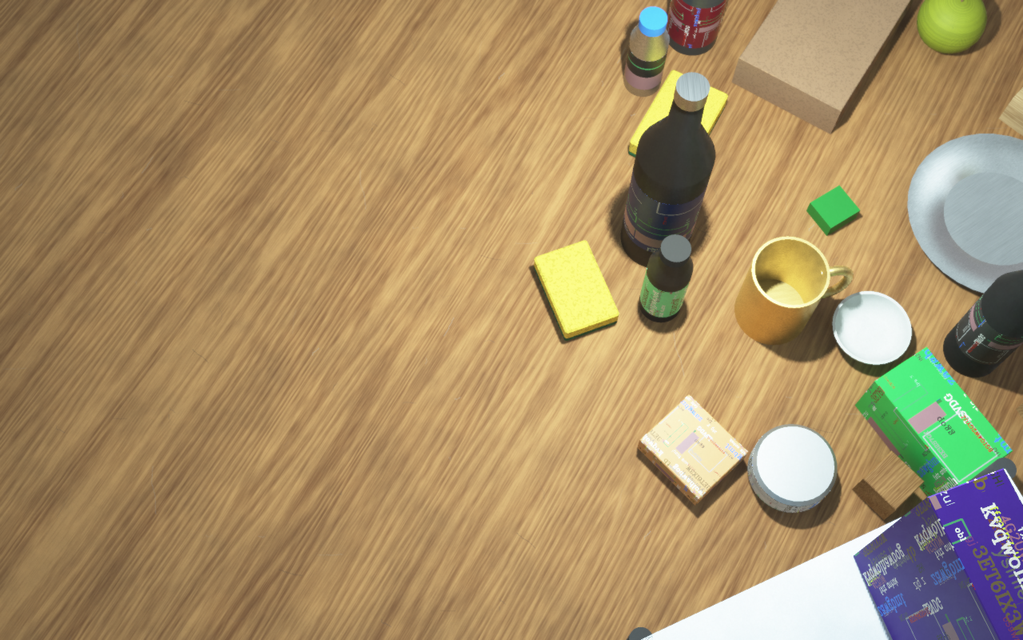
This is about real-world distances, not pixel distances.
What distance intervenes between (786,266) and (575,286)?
0.735 feet

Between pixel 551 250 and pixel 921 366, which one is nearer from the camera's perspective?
pixel 921 366

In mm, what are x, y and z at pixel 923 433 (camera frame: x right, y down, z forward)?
(401, 110, 1211)

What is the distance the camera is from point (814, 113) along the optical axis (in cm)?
141.1

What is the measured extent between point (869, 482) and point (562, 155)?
0.492 metres

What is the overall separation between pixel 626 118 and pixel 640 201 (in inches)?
8.62

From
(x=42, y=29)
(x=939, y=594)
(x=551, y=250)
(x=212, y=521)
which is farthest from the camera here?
(x=42, y=29)

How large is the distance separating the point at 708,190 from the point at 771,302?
0.685ft

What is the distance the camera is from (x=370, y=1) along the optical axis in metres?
1.493

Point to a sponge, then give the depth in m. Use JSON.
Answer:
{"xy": [575, 290], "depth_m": 1.323}

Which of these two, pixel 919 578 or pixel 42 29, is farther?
pixel 42 29

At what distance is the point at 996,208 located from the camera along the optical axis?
1387mm

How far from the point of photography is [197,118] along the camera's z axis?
143.0 cm

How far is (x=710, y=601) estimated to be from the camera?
4.018 ft

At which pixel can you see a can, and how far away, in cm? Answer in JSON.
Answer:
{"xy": [792, 468], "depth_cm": 124.0}

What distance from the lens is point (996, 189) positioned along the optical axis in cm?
139.6

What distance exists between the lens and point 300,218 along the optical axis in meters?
1.382

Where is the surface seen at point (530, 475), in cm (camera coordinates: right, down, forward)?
(1.9, 15.9, 127.2)

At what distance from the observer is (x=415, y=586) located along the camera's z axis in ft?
4.031
